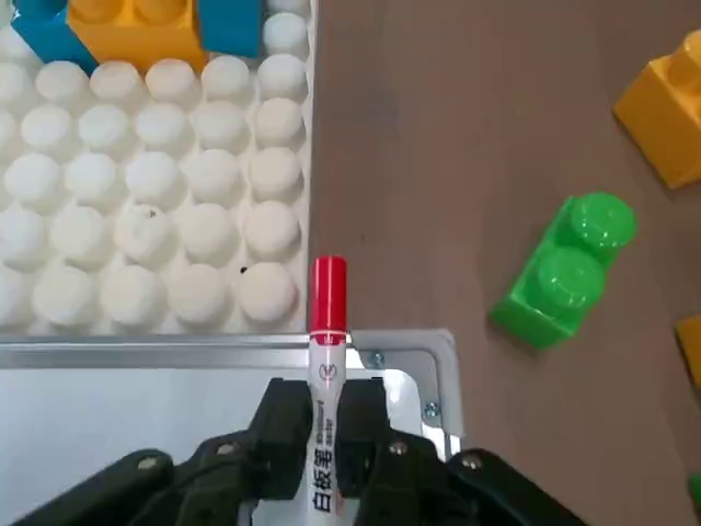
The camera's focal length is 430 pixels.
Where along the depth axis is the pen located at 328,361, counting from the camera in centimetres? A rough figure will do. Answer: 14 centimeters
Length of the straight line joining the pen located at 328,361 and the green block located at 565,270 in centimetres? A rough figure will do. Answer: 10 centimeters
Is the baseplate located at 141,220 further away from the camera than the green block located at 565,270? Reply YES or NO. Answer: YES
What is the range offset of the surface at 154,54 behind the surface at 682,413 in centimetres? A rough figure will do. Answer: 3 centimeters
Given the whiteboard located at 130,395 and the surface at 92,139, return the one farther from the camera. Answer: the surface at 92,139
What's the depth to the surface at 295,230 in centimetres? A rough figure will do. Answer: 20 centimeters
